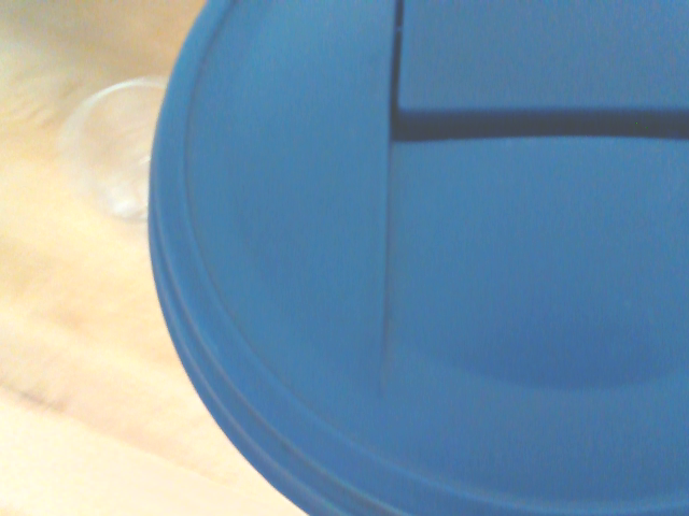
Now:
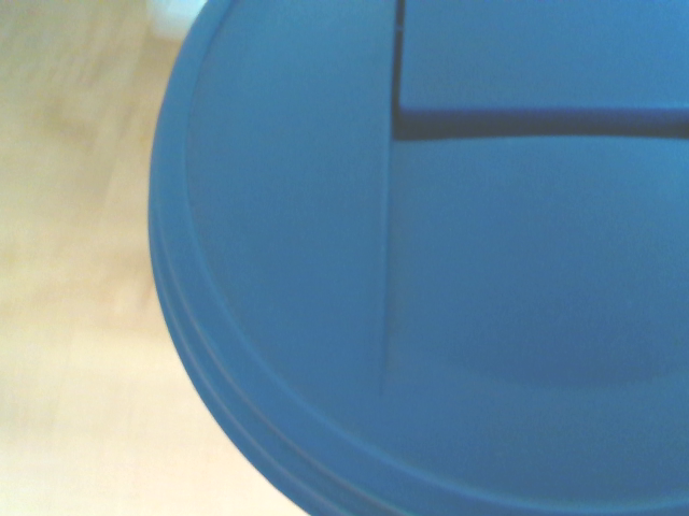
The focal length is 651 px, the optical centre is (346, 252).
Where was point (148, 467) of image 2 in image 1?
out of view
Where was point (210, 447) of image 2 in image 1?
out of view
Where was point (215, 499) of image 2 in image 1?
out of view
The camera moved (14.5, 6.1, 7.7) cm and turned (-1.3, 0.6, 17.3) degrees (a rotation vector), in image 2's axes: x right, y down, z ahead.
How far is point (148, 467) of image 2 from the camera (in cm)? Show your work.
Match in image 1: out of view, so can't triangulate
Depth by eye ~ 33.4 cm
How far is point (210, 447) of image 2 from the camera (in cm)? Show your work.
Match in image 1: out of view, so can't triangulate
Depth by eye ~ 33.8 cm
